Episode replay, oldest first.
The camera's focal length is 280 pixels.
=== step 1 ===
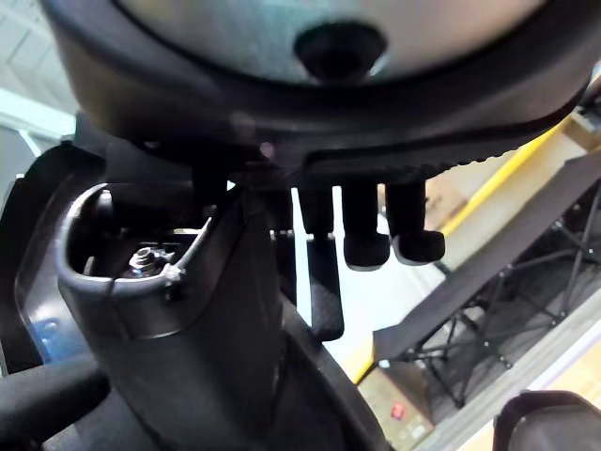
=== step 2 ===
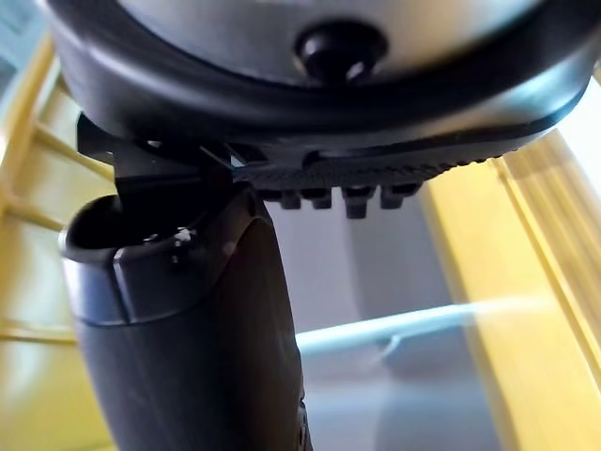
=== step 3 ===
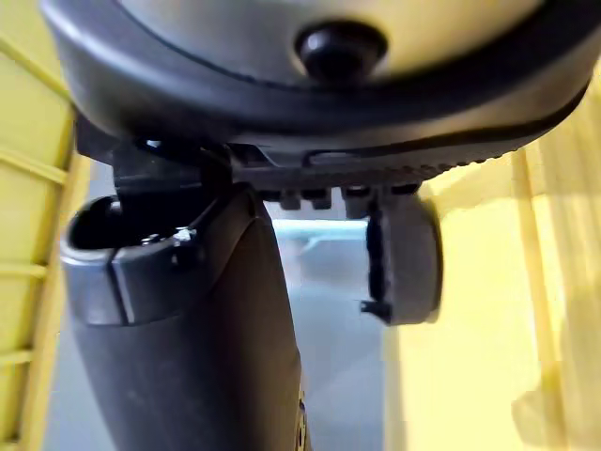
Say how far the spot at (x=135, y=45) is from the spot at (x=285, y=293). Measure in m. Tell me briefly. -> About 0.076m.
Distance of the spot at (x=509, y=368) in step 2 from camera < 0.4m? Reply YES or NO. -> YES
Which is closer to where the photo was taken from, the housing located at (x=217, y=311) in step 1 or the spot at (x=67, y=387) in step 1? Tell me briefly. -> It's the housing located at (x=217, y=311) in step 1.
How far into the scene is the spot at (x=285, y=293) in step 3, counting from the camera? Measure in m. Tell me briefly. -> Estimated at 0.097m.
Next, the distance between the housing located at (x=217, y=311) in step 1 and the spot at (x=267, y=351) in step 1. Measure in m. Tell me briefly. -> approx 0.023m
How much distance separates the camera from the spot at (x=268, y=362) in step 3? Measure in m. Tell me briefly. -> About 0.071m from the camera.
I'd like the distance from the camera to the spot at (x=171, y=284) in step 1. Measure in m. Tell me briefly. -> Approximately 0.049m.
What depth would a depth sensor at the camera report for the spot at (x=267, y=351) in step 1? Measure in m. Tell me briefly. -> Its depth is about 0.073m.
